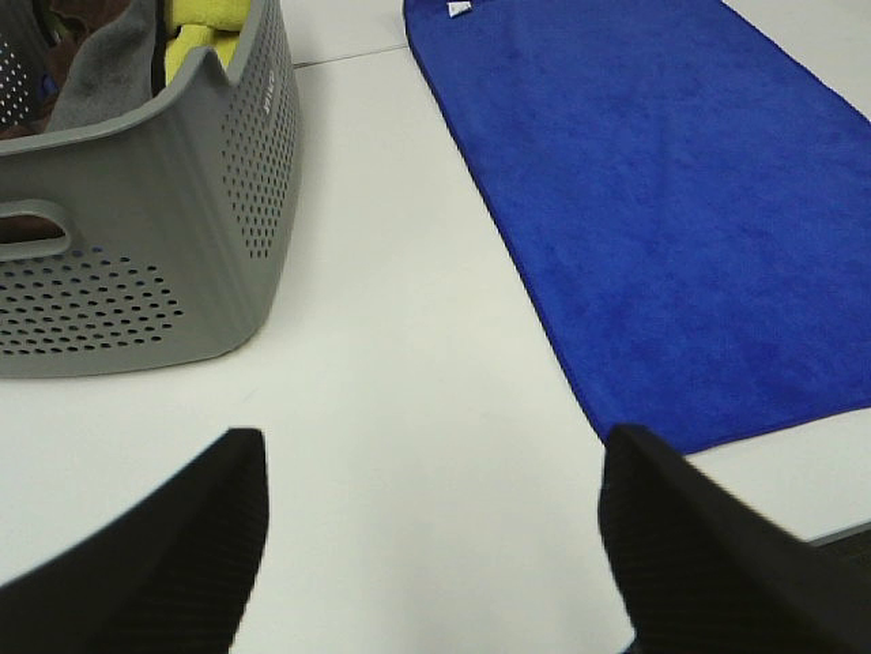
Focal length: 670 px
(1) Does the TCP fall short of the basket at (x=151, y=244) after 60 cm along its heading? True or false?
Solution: False.
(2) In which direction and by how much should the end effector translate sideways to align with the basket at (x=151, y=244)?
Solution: Left 14.8 cm.
